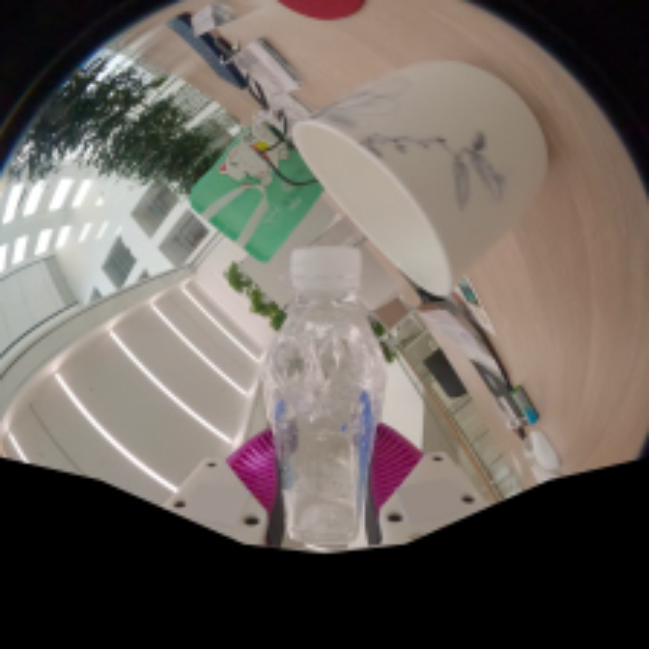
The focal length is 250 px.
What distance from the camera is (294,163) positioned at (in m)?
0.459

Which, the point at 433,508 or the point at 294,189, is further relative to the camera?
the point at 294,189

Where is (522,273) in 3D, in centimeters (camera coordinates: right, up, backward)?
(17.8, 4.5, -17.3)

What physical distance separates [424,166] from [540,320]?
0.228 meters

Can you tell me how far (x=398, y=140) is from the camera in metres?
0.061

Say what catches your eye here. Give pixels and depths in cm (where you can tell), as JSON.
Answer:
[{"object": "white cap", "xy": [325, 279]}, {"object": "white rounded vessel", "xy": [430, 160], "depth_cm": 6.2}, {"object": "clear plastic water bottle", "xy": [320, 407]}]

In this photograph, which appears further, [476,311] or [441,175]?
[476,311]

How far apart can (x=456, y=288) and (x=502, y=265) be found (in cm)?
18.1

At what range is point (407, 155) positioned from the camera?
62 millimetres

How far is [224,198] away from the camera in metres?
0.473

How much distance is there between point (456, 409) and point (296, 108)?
431.5cm

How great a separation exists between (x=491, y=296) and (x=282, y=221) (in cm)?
45.3

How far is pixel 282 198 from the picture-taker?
19.77 inches

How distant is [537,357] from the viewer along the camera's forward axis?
0.232 metres

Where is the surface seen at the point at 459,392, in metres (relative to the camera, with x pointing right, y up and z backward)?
(0.973, -0.508, -1.619)

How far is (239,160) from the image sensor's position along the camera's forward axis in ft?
1.410

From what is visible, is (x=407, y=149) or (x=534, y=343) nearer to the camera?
(x=407, y=149)

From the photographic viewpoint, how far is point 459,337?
488 mm
